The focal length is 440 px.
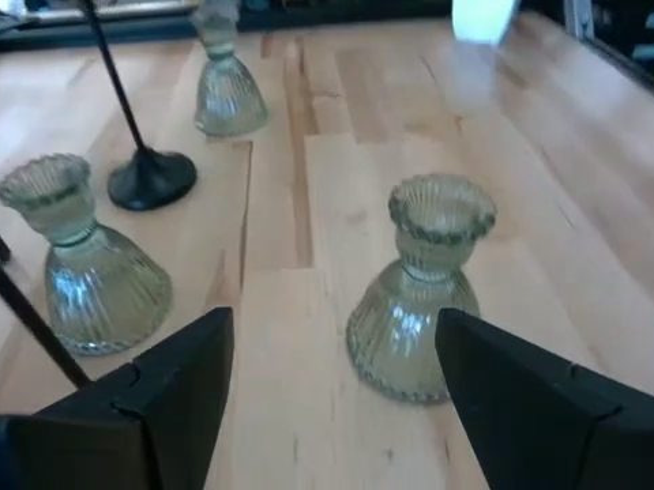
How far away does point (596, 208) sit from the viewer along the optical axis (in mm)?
306

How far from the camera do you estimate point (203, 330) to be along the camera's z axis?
0.089m

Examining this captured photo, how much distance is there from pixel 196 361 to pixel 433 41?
1.782 feet

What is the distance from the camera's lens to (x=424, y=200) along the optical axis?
17.5 centimetres

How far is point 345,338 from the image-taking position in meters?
0.234

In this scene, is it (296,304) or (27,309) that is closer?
(27,309)

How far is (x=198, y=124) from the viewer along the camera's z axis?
1.305ft

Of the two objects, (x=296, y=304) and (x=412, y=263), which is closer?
(x=412, y=263)

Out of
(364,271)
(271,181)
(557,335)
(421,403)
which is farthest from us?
(271,181)

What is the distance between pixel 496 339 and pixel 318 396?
138mm

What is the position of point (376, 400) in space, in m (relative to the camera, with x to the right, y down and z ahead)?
(0.023, 0.073, 0.208)

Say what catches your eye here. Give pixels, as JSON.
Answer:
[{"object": "pale green glass holder", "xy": [418, 293]}]

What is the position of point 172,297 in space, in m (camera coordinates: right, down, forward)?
(-0.092, 0.031, 0.255)

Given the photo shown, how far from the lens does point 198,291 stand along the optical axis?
25.7 centimetres

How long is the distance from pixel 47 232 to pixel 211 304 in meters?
0.095

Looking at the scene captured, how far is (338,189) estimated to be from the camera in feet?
1.075

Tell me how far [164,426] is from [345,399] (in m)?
0.155

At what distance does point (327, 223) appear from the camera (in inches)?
11.80
